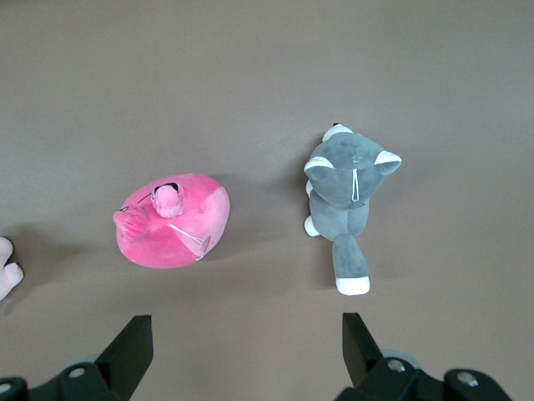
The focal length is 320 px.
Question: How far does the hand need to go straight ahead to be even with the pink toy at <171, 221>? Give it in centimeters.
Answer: 29.3

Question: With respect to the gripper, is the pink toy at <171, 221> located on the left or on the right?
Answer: left

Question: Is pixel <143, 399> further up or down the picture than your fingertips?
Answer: down

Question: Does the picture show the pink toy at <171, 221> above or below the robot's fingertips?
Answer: above

